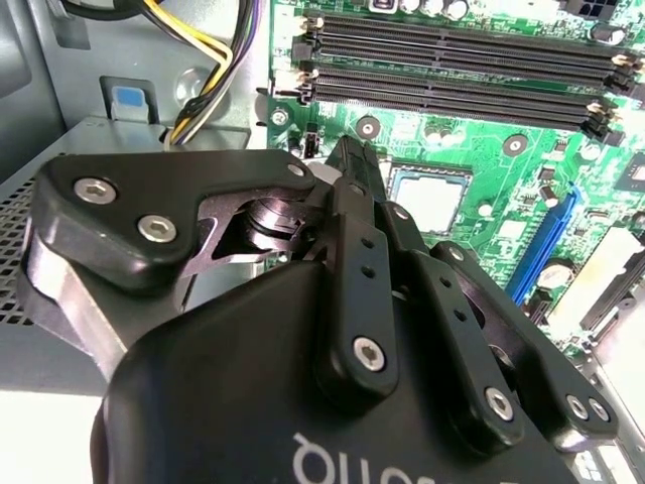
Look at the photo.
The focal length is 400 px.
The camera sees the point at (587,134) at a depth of 0.184 m.
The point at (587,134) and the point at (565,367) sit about 0.131 m from each other.
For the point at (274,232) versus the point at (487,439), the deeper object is the point at (274,232).
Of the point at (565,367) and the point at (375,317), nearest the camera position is the point at (375,317).
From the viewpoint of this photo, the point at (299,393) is 0.065 m away.
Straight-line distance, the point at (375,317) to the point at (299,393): 0.022 m.
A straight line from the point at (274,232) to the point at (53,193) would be 0.060 m long.
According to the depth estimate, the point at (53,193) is 0.069 m from the camera.
